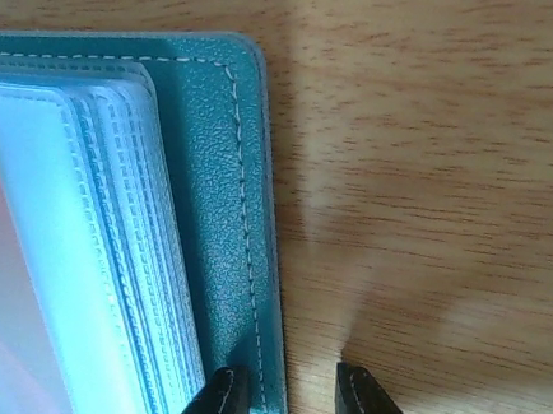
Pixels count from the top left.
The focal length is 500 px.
camera range to pixel (358, 324)	8.7 centimeters
camera-to-pixel (154, 303) distance	8.3 centimeters
pixel (487, 367) distance from viewpoint	8.1 centimeters
pixel (22, 344) z-depth	10.1 centimeters
estimated 3D distance, pixel (91, 27) to pixel (260, 297)	5.2 centimeters
depth to pixel (260, 297)	8.7 centimeters
